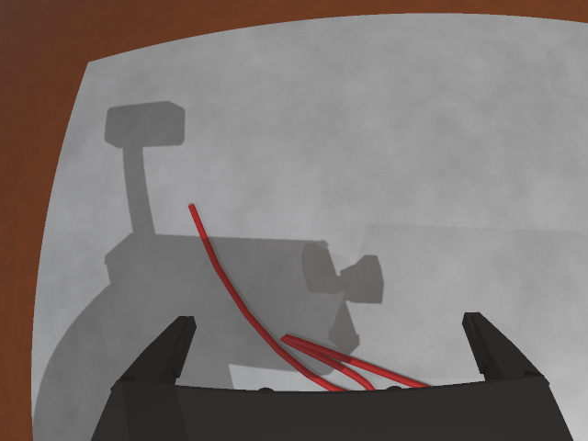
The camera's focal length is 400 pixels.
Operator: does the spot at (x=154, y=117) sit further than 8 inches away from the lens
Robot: yes
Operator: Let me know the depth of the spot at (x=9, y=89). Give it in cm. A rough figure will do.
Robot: 165 centimetres
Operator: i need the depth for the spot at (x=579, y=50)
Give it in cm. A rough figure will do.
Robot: 23 centimetres
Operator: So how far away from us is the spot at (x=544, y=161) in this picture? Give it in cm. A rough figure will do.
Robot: 22 centimetres
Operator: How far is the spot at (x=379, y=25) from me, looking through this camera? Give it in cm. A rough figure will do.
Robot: 27 centimetres
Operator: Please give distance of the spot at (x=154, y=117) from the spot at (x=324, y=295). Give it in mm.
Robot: 190 millimetres
